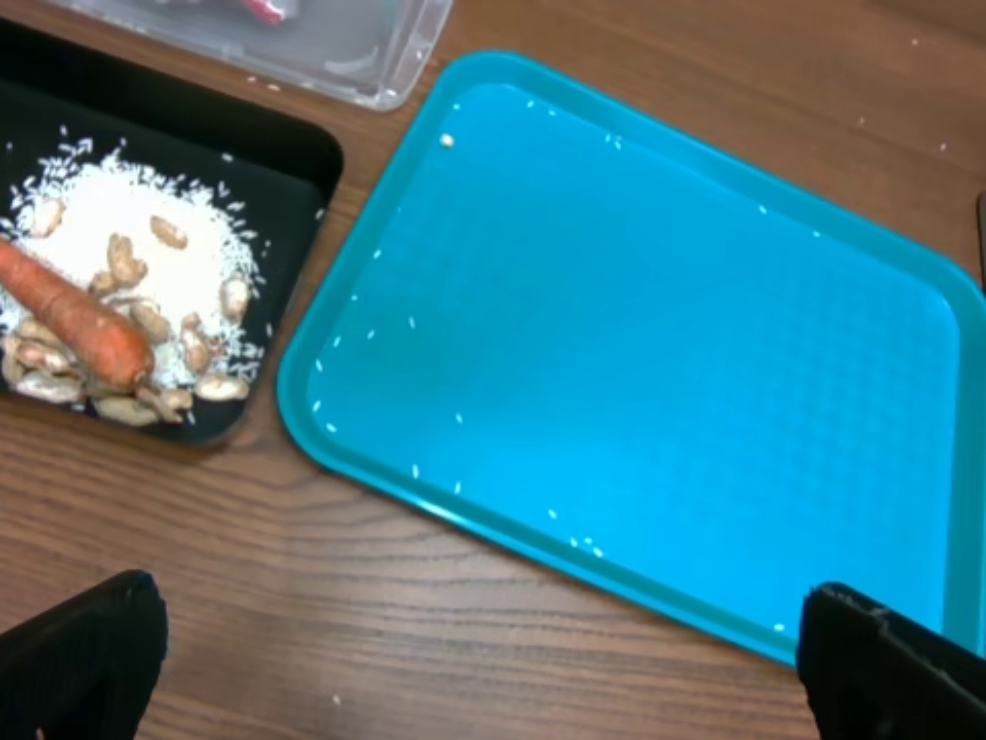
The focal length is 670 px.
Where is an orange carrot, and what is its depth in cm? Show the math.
Location: (105, 340)
Opposite edges: (37, 320), (73, 283)
Size in pixels = √((73 - 37)² + (320 - 283)²) = 52 px
Physical size ≈ 2.3 cm
Distance = focal length × physical size / size in pixels = 670 × 2.3 / 52 = 29.6 cm
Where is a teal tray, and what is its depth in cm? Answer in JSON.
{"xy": [635, 360], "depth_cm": 39.6}
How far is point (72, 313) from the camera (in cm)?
30.3
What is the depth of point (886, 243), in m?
0.465
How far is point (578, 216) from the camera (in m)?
0.424
